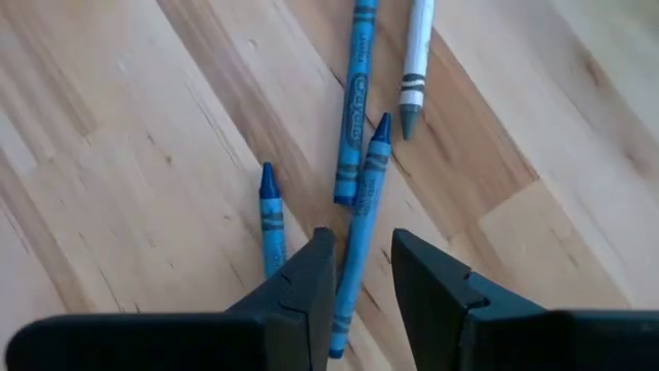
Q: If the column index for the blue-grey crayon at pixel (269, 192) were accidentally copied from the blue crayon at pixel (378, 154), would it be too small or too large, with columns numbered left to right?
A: too large
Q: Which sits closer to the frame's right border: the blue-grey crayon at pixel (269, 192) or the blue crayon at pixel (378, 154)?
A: the blue crayon
